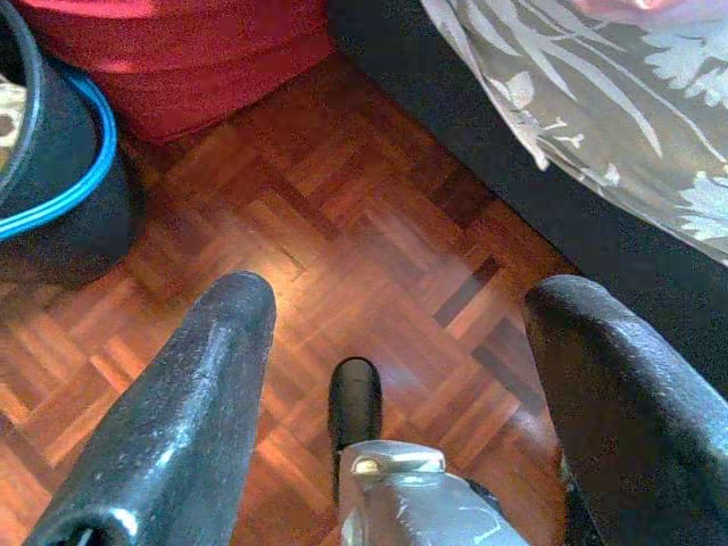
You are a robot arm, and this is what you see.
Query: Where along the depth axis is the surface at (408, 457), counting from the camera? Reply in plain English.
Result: Judging by eye, the surface at (408, 457) is 314 mm from the camera.
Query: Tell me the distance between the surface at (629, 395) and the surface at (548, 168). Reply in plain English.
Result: Going straight from the surface at (629, 395) to the surface at (548, 168) covers 473 mm.
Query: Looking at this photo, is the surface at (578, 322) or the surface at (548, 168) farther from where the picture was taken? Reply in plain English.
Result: Comparing how far the surface at (578, 322) and the surface at (548, 168) are from the camera, the farther is the surface at (548, 168).
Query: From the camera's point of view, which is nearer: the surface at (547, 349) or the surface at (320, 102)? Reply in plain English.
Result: Between the surface at (547, 349) and the surface at (320, 102), the one more in the foreground is the surface at (547, 349).
